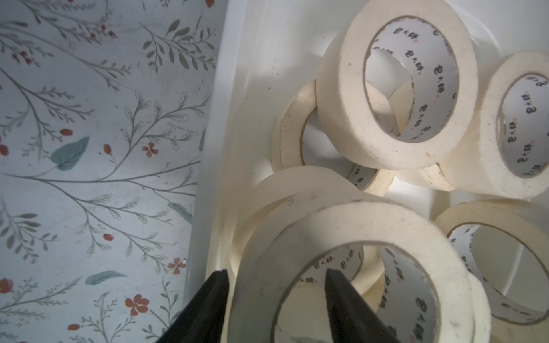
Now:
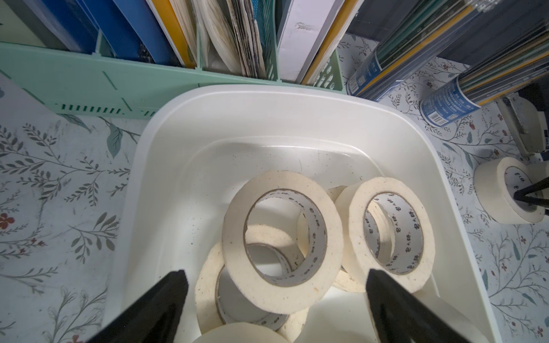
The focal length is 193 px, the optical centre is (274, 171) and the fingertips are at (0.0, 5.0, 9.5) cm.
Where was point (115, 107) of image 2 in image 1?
out of view
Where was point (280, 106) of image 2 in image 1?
out of view
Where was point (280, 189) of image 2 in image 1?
[418, 18]
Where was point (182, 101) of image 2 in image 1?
out of view
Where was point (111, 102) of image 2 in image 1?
out of view
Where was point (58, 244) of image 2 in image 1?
[129, 41]
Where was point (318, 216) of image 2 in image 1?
[449, 77]
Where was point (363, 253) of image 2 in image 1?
[488, 137]
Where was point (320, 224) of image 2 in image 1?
[447, 88]
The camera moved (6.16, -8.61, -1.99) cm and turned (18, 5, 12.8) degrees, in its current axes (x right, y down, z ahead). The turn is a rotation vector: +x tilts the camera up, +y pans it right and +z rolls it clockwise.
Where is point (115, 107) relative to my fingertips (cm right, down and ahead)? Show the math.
Same point in image 1: out of view, so can't triangulate
Depth by eye ≈ 21.6 cm
Right of the camera ≈ -17.8 cm
Down from the camera ≈ -6.7 cm
From the fingertips = (right, down, depth) − fingertips = (-17.8, -6.7, 21.6) − (0.0, 5.0, 9.5) = (-17.8, -11.7, 12.1) cm
Between the fingers? no
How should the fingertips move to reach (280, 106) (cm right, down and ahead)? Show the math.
Same point in image 1: out of view, so can't triangulate
Depth by eye ≈ 21.3 cm
Right of the camera ≈ 0.8 cm
Down from the camera ≈ -6.7 cm
From the fingertips = (right, down, depth) − fingertips = (0.8, -6.7, 21.3) − (0.0, 5.0, 9.5) = (0.8, -11.7, 11.8) cm
Between the fingers? no
